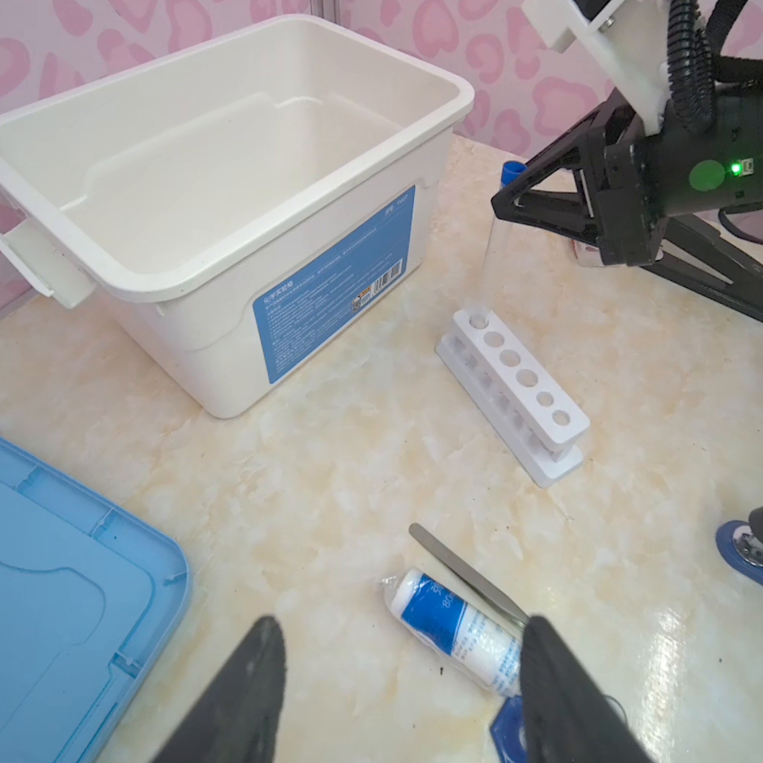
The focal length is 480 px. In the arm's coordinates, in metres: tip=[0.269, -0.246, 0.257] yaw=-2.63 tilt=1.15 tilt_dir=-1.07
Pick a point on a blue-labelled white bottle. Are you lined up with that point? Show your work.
Blue-labelled white bottle: pixel (454, 627)
Spot straight below the gripper: (380, 743)
Gap right in the picture ≈ 0.044 m
Gap up in the picture ≈ 0.052 m
Picture right, in the arm's axes = (cos(yaw), sin(yaw)) = (cos(-2.63), sin(-2.63)) = (-0.872, -0.490)
Picture up, in the arm's axes = (-sin(yaw), cos(yaw)) = (0.490, -0.872)
Move = gap right · picture right + gap up · picture up = 0.044 · (-0.872, -0.490) + 0.052 · (0.490, -0.872) = (-0.013, -0.067) m
New position = tip + move = (0.269, -0.246) + (-0.013, -0.067) = (0.256, -0.313) m
Distance to move = √((-0.013)² + (-0.067)²) = 0.068 m
Lined up (within 0.02 m)? 0.068 ≥ 0.02, so no
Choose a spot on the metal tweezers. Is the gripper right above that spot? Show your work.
Metal tweezers: pixel (465, 571)
Spot straight below the gripper: (380, 743)
Gap right in the picture ≈ 0.058 m
Gap up in the picture ≈ 0.091 m
Picture right, in the arm's axes = (cos(yaw), sin(yaw)) = (cos(-2.63), sin(-2.63)) = (-0.872, -0.490)
Picture up, in the arm's axes = (-sin(yaw), cos(yaw)) = (0.490, -0.872)
Move = gap right · picture right + gap up · picture up = 0.058 · (-0.872, -0.490) + 0.091 · (0.490, -0.872) = (-0.006, -0.108) m
New position = tip + move = (0.269, -0.246) + (-0.006, -0.108) = (0.263, -0.354) m
Distance to move = √((-0.006)² + (-0.108)²) = 0.108 m
Lined up (within 0.02 m)? 0.108 ≥ 0.02, so no
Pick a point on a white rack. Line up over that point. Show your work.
White rack: pixel (510, 384)
Spot straight below the gripper: (380, 743)
Gap right in the picture ≈ 0.096 m
Gap up in the picture ≈ 0.203 m
Picture right, in the arm's axes = (cos(yaw), sin(yaw)) = (cos(-2.63), sin(-2.63)) = (-0.872, -0.490)
Picture up, in the arm's axes = (-sin(yaw), cos(yaw)) = (0.490, -0.872)
Move = gap right · picture right + gap up · picture up = 0.096 · (-0.872, -0.490) + 0.203 · (0.490, -0.872) = (0.016, -0.224) m
New position = tip + move = (0.269, -0.246) + (0.016, -0.224) = (0.285, -0.470) m
Distance to move = √(0.016² + (-0.224)²) = 0.225 m
Lined up to begin with (within 0.02 m)? 0.225 ≥ 0.02, so no
